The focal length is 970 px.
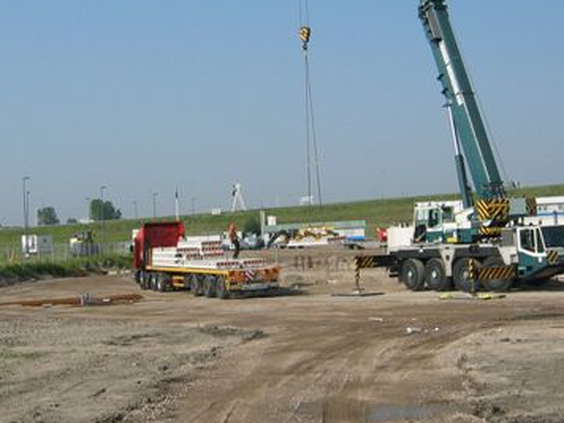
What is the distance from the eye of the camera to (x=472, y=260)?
3544 cm

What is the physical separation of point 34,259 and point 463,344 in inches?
2343

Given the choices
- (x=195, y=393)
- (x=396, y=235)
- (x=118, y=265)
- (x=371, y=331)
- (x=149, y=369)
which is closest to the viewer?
(x=195, y=393)

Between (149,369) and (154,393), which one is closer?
(154,393)

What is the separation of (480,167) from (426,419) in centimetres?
2368

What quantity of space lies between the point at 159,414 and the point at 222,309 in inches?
766

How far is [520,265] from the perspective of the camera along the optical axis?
114 feet

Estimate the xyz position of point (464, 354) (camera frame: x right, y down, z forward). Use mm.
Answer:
(3508, 2733, 18584)

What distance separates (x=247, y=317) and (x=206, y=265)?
9385 mm

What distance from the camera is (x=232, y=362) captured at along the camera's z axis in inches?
735

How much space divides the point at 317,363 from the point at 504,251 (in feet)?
60.9

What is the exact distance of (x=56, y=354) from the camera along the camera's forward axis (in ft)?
68.1

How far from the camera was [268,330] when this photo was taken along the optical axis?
25.1 m

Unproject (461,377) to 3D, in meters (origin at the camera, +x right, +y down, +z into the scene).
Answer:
(2.91, 2.69, 15.68)

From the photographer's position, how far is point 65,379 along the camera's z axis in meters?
16.7

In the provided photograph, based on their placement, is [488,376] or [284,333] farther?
[284,333]

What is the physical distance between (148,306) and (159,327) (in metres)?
8.44

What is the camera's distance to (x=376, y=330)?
77.5 ft

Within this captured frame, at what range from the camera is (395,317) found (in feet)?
88.9

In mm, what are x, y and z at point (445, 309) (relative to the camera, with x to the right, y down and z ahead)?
(4937, 2957, 29160)

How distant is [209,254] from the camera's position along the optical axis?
1540 inches

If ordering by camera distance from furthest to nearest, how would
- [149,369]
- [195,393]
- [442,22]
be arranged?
[442,22] > [149,369] > [195,393]

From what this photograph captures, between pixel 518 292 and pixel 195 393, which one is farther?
pixel 518 292
